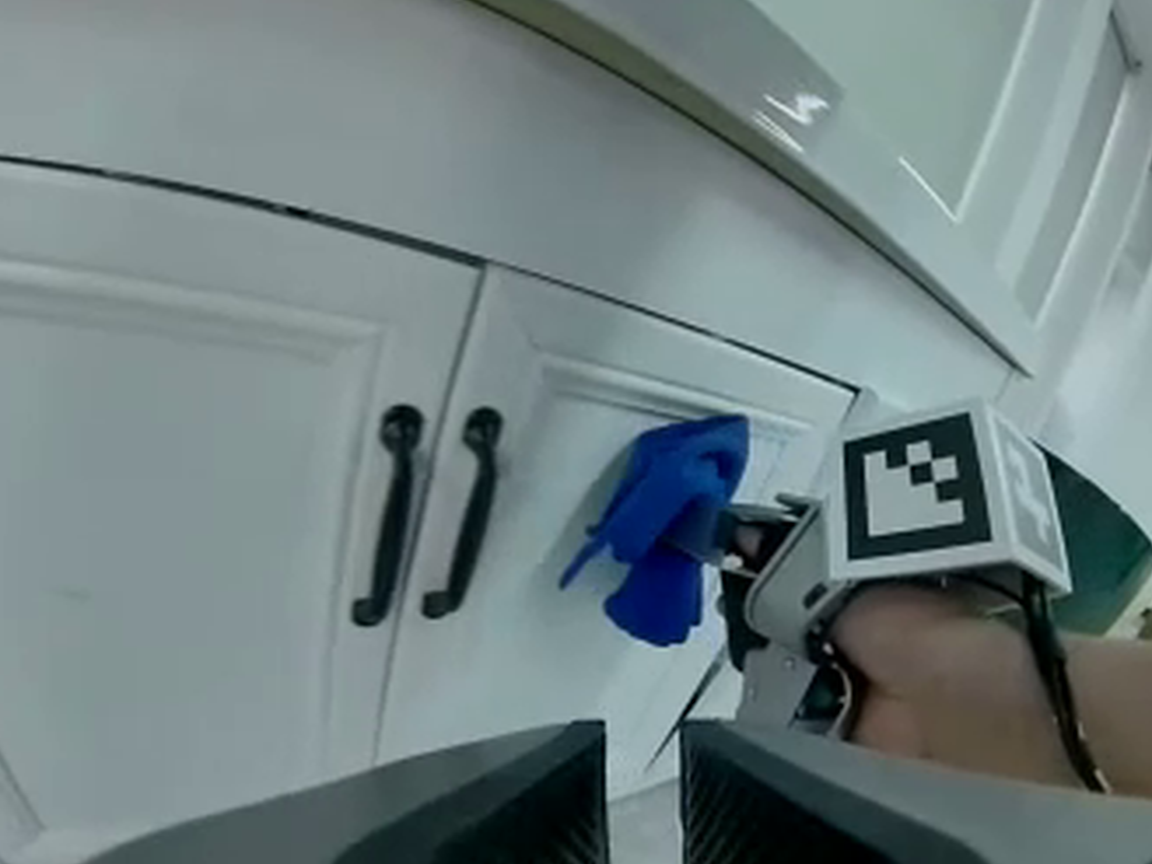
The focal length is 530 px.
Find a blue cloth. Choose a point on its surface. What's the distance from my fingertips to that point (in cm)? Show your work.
Where the fingertips would meet: at (686, 713), depth ≈ 11.0 cm
Blue cloth: at (681, 470), depth ≈ 27.3 cm
Forward = object depth - fingertip depth = 27.3 - 11.0 = 16.3 cm
Right of the fingertips ≈ 0.8 cm
Down from the fingertips ≈ -5.4 cm
Straight-line distance = √(forward² + right² + down²) = √(16.3² + 0.8² + (-5.4)²) = 17.2 cm
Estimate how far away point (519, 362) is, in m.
0.230
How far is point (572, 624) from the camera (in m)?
0.344
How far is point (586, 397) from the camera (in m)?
0.259
